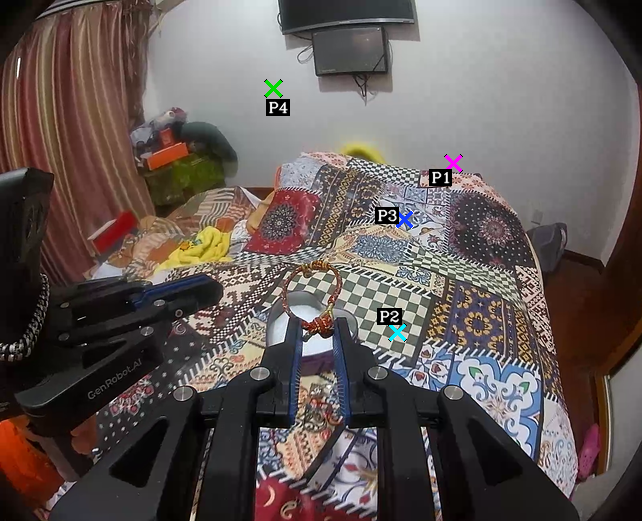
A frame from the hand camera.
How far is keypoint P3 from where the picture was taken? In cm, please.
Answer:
57.6 centimeters
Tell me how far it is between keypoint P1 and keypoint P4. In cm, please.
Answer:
117.8 centimeters
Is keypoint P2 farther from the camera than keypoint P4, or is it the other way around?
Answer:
Keypoint P4
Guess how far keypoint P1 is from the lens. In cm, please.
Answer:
117.1 centimeters
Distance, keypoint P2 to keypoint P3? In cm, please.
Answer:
38.0 centimeters
